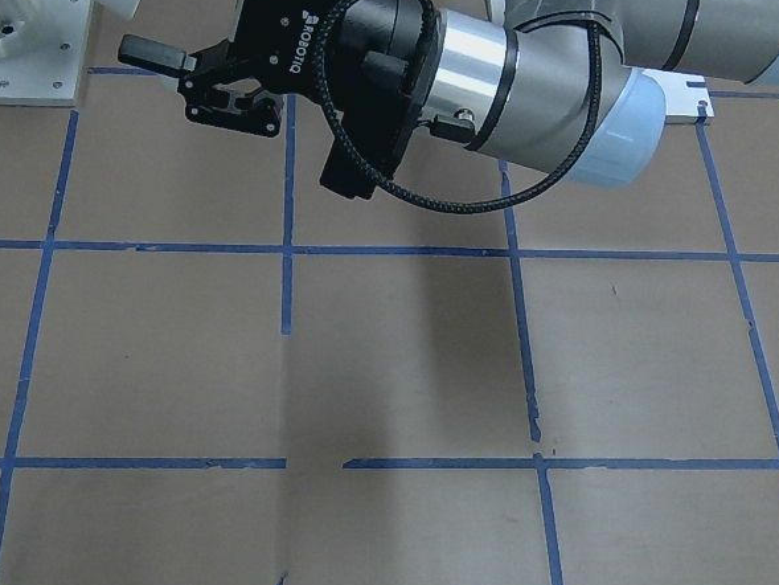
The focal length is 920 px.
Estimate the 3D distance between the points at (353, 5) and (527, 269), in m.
0.509
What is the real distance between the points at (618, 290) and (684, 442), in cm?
17.3
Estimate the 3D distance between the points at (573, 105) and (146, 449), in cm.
51.3
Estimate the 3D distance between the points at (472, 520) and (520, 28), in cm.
44.0
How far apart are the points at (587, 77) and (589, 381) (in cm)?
42.7
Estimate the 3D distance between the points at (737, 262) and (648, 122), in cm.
49.6
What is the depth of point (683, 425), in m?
0.891
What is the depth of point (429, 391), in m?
0.898
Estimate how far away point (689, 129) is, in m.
1.075
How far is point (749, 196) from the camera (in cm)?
103.3
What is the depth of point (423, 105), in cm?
53.5
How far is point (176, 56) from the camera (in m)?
0.558
